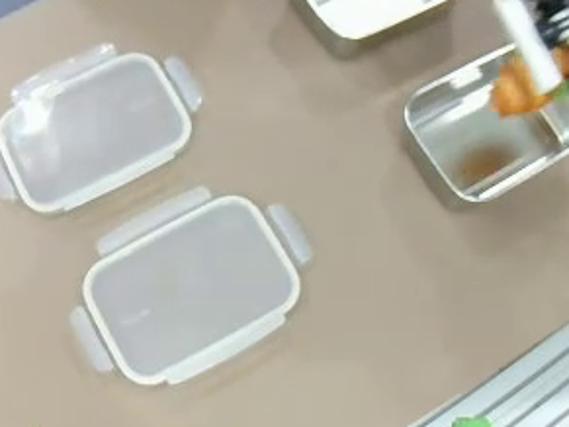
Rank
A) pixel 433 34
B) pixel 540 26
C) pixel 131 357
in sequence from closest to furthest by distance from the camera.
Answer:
pixel 540 26, pixel 131 357, pixel 433 34

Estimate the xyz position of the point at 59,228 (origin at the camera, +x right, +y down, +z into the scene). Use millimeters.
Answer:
(-219, 13, 669)

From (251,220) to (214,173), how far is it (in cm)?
6.1

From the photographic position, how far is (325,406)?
63.1 cm

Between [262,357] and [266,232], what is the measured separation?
121mm

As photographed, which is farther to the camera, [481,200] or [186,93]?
[186,93]

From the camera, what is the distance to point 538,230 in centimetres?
70.8

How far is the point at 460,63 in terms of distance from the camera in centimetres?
76.8

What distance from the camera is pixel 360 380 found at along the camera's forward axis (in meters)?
0.641

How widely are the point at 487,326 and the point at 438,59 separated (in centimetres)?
29.8

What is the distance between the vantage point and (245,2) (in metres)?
0.774

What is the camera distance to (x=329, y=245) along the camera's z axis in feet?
2.243

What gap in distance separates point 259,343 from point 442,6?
0.415 metres

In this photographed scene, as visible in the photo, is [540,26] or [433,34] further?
[433,34]

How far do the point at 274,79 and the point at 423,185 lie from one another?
190 millimetres

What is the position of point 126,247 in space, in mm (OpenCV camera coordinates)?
(-151, 32, 664)

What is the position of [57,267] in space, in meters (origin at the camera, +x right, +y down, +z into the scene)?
(-0.217, 0.051, 0.656)

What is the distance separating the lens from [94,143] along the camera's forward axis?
2.281 feet

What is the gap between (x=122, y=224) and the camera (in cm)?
67.6

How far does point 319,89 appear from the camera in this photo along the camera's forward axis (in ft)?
2.434

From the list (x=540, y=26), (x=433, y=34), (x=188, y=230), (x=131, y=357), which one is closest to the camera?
(x=540, y=26)

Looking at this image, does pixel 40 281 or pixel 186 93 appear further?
pixel 186 93

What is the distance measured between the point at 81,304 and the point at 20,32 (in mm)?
323
